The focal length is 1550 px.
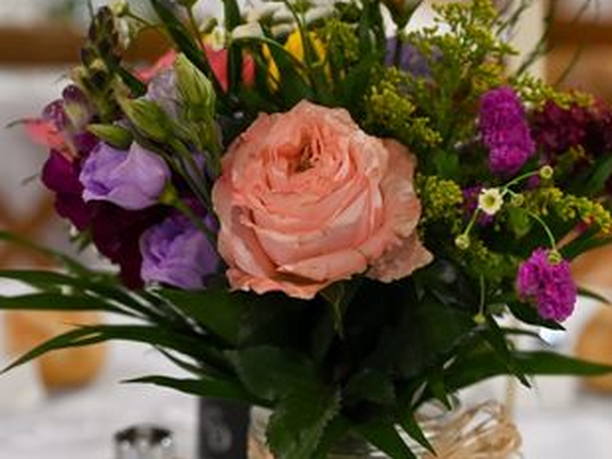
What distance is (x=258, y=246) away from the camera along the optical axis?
0.68m

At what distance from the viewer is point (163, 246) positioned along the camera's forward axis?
730 mm

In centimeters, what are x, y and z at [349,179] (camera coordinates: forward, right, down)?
(66, 2, -2)

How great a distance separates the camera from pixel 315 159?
671 millimetres

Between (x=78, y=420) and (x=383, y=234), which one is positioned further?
(x=78, y=420)

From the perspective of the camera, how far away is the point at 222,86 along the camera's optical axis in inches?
30.7

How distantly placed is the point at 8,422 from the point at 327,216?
2.30ft

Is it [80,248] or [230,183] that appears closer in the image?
[230,183]

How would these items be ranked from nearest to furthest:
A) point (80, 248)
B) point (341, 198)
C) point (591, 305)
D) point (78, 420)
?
point (341, 198) < point (80, 248) < point (78, 420) < point (591, 305)

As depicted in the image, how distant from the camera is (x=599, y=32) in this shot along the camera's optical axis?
2.34m

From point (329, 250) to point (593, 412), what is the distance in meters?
0.73

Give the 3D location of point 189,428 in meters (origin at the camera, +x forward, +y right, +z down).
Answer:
(1.30, -0.10, 0.17)

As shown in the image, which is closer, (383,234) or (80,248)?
(383,234)

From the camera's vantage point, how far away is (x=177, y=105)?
701 millimetres

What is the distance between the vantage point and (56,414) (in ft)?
4.30

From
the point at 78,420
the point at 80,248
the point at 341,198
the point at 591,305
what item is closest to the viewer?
the point at 341,198

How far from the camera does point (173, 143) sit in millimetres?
702

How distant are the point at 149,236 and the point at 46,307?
0.09m

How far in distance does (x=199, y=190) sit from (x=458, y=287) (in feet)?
0.43

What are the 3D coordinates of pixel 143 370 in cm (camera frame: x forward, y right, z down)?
(142, -15, 13)

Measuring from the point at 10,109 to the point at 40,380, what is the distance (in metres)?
1.36

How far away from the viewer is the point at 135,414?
1.31 m

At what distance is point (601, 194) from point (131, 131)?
23 centimetres
